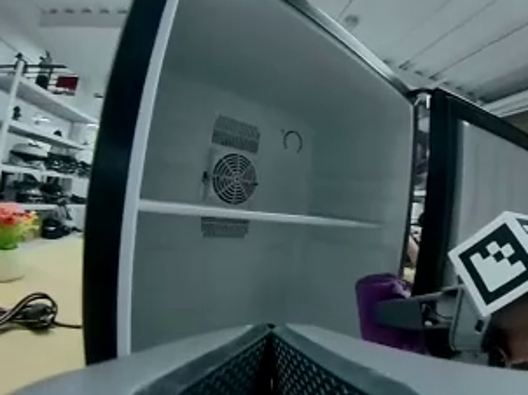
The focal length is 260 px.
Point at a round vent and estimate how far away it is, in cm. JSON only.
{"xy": [233, 173], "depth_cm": 41.6}
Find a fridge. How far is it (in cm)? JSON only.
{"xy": [264, 161], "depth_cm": 46.2}
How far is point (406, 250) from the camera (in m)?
0.370
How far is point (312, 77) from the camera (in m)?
0.335
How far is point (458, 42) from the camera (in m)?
2.105
